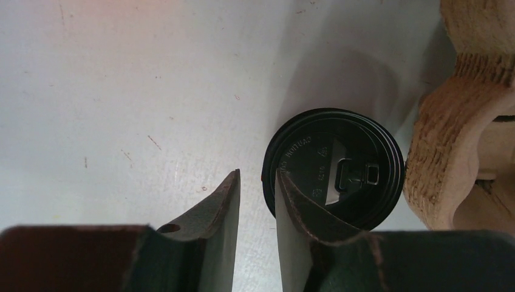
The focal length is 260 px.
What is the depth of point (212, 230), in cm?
7.0
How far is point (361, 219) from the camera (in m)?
0.180
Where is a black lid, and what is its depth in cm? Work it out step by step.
Pixel: (335, 150)
Edge pixels: (265, 156), (403, 177)
Span in pixels = sqrt((403 - 265)^2 + (177 - 156)^2) = 140 px
Physical span: about 9.2 cm
Distance = focal length * physical span / span in pixels = 260 * 9.2 / 140 = 17.1 cm
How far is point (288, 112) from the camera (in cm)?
20.2
